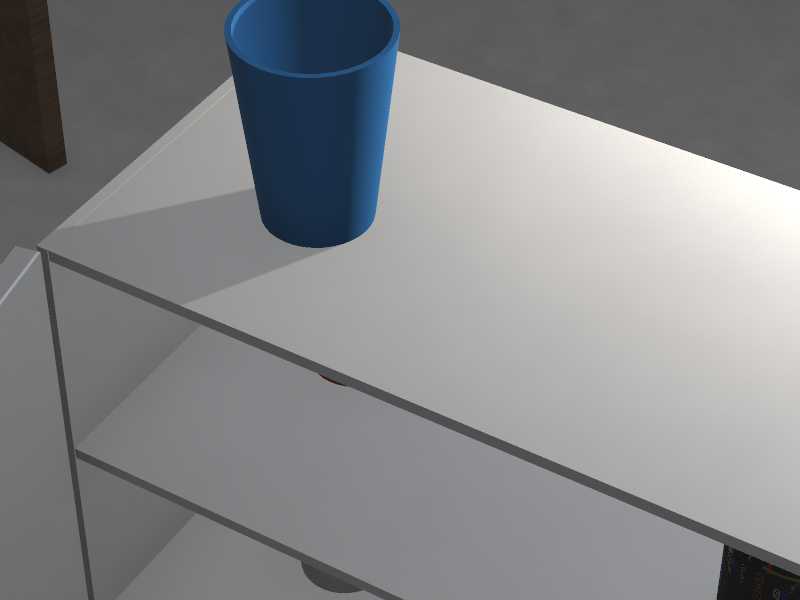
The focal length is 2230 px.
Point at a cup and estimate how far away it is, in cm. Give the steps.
Position in the image: (314, 116)
Edges: (242, 124), (387, 124)
Span in pixels = 387 − 242 = 145 px
Actual span ≈ 6.7 cm
Distance from the camera = focal length × actual span ÷ span in pixels = 2230 × 6.7 ÷ 145 = 103.0 cm
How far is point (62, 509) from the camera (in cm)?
116.4
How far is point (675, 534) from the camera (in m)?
1.106
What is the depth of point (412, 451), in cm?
115.0
